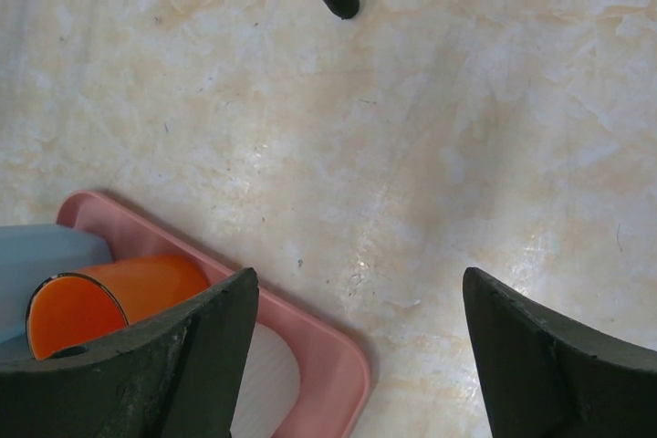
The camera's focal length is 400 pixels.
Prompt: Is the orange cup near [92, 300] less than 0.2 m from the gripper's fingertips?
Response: No.

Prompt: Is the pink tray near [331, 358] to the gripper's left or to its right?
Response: Left.

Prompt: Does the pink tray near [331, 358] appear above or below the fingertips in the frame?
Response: Below.

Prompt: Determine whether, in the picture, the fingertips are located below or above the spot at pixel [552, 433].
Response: Above.

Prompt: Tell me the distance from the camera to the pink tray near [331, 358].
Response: ~0.30 m.

